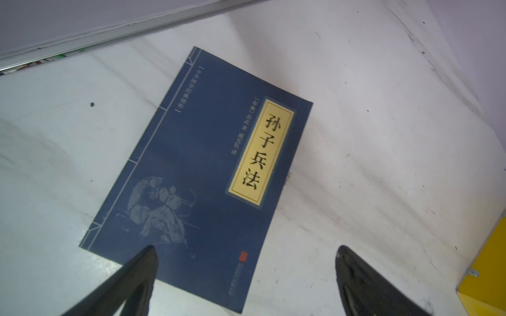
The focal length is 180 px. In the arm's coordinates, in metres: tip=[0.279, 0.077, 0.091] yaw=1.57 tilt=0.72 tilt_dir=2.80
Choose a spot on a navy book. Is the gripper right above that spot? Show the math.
Navy book: pixel (202, 169)
Going straight down, the gripper lands at: (226, 235)
Offset right in the image ≈ -0.022 m
Offset up in the image ≈ 0.052 m
Image right, in the arm's axes = (cos(yaw), sin(yaw)) = (cos(1.57), sin(1.57)) = (0.001, 1.000)
Image up, in the arm's axes = (-sin(yaw), cos(yaw)) = (-1.000, 0.001)
Move = offset right × image right + offset up × image up = -0.022 × (0.001, 1.000) + 0.052 × (-1.000, 0.001) = (-0.052, -0.022) m
Goal = tip + move = (0.279, 0.077) + (-0.052, -0.022) = (0.227, 0.055) m
Length of the move = √((-0.052)² + (-0.022)²) = 0.056 m
Lined up (within 0.02 m)? 0.056 ≥ 0.02, so no
